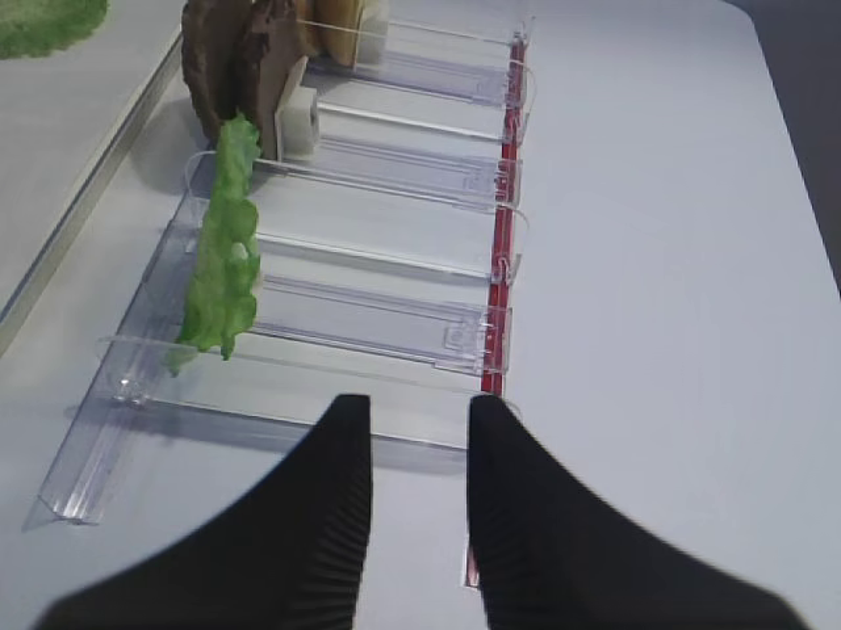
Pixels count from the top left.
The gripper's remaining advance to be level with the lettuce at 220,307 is 129 millimeters.
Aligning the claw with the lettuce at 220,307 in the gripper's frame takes 79 millimeters left and 29 millimeters down.
